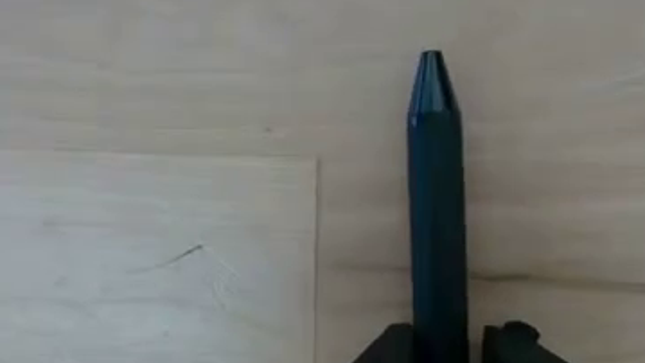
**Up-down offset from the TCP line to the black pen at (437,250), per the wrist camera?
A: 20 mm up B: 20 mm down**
A

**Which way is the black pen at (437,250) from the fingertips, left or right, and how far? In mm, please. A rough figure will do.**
2 mm to the left

